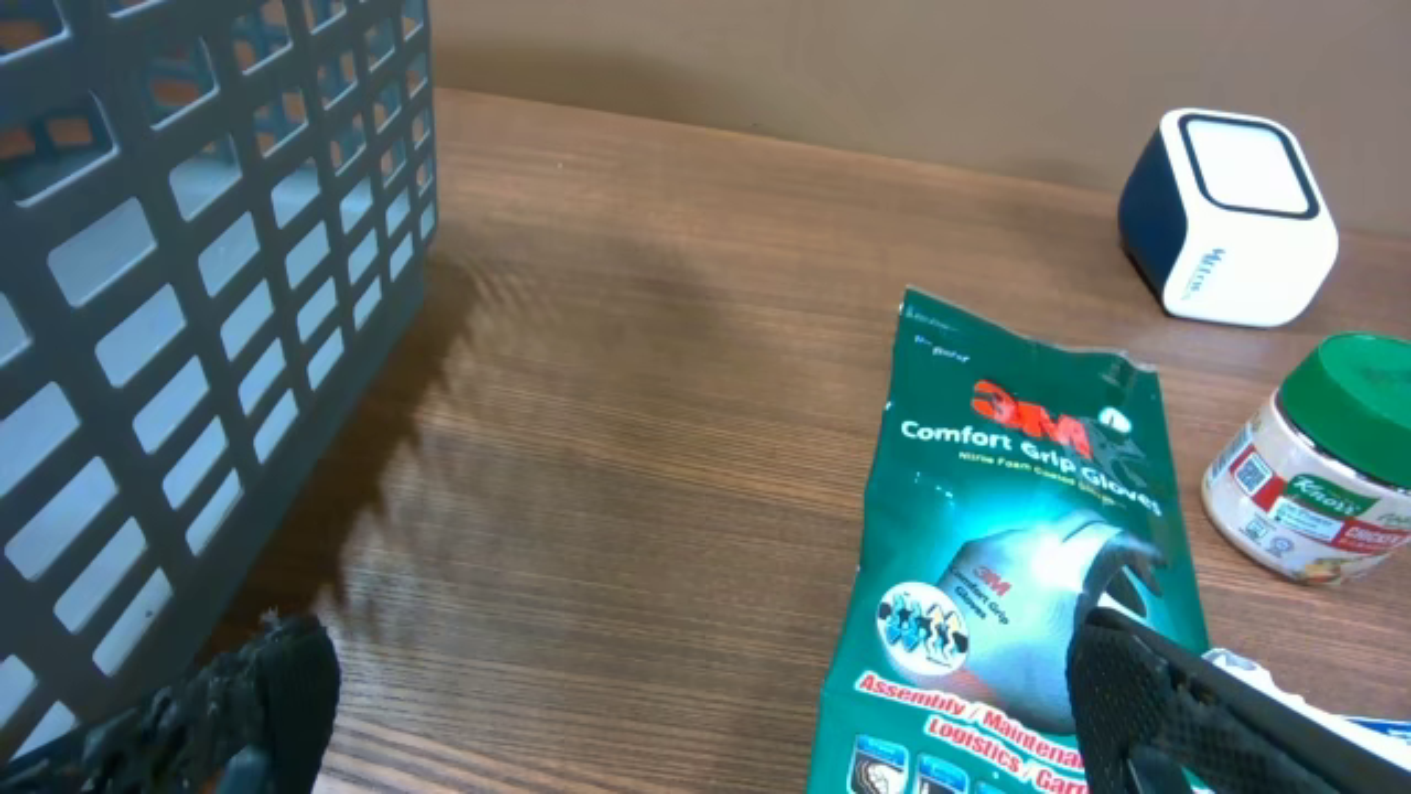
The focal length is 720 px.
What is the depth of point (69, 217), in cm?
14.0
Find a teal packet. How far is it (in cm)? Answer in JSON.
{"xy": [1021, 510], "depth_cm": 27.9}
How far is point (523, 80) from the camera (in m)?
0.591
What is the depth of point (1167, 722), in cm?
7.3
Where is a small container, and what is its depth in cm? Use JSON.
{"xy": [1306, 488], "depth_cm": 27.3}
